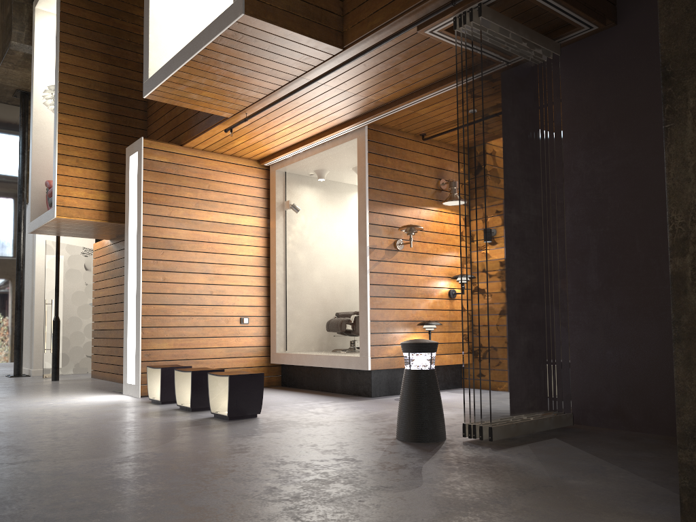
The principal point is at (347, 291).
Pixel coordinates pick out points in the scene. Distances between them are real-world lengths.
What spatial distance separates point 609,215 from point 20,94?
1051 centimetres

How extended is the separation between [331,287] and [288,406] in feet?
9.36

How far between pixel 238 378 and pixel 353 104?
3.00m

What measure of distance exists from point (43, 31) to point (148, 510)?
8859 millimetres

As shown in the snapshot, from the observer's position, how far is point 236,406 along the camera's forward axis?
5.16m

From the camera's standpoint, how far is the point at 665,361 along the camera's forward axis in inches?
167

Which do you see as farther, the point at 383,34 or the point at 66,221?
the point at 66,221

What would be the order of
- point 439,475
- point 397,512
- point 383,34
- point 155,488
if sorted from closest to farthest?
point 397,512 → point 155,488 → point 439,475 → point 383,34

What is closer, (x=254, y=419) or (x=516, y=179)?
(x=516, y=179)

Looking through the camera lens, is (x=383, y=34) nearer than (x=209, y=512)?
No

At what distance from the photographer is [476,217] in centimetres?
411

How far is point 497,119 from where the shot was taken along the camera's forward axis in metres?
4.18

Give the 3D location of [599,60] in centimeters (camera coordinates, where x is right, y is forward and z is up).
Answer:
(196, 469, 180)

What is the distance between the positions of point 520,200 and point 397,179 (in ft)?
9.18

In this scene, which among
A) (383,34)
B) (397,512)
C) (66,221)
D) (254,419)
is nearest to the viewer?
(397,512)

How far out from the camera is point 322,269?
8.52 m

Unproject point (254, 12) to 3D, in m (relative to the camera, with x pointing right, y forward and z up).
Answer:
(-0.69, 4.44, 2.05)

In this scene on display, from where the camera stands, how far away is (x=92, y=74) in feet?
26.3

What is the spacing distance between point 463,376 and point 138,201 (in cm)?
478

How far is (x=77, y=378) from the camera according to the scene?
390 inches

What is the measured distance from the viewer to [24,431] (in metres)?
4.71

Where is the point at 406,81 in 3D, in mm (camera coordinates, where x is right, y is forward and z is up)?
(546, 5594, 1950)

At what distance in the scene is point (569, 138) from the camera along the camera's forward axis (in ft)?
16.0
